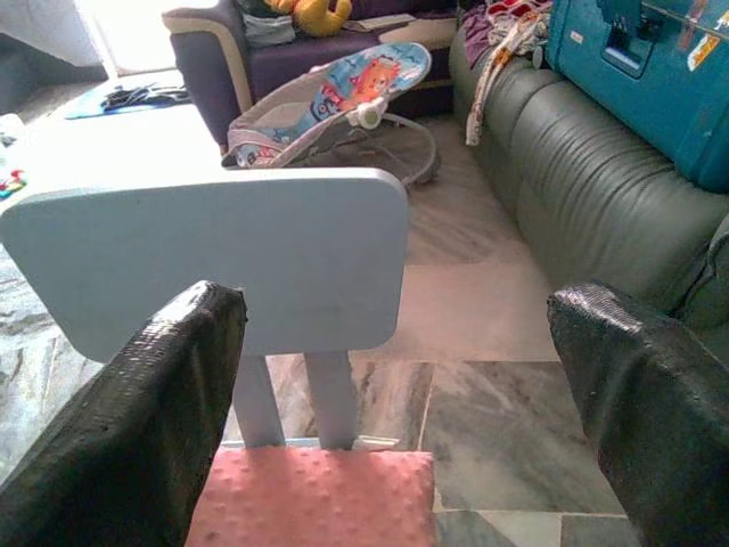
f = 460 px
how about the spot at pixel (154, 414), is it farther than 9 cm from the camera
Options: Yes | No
No

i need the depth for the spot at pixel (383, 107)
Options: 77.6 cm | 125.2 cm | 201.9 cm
125.2 cm

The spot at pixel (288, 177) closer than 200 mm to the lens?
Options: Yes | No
No

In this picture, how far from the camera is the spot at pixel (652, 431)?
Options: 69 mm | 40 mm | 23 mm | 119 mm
69 mm

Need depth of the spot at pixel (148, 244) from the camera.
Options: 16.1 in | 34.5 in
16.1 in

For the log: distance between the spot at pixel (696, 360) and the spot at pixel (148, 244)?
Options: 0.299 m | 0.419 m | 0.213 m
0.419 m

